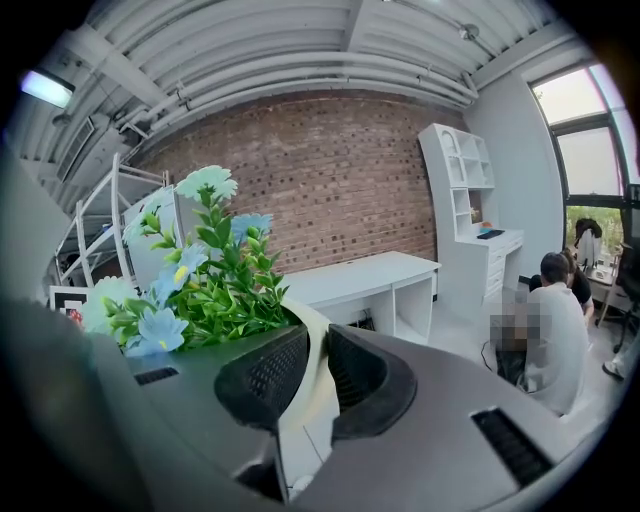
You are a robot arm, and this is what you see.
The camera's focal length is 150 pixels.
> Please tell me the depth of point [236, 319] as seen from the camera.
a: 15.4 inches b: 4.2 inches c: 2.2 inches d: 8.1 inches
b
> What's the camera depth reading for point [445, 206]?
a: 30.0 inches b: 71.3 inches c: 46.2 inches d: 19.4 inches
c
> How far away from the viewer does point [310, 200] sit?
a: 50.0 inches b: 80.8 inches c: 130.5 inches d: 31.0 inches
a
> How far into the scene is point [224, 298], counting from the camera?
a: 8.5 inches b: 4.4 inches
b
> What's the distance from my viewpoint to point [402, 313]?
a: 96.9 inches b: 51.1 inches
b
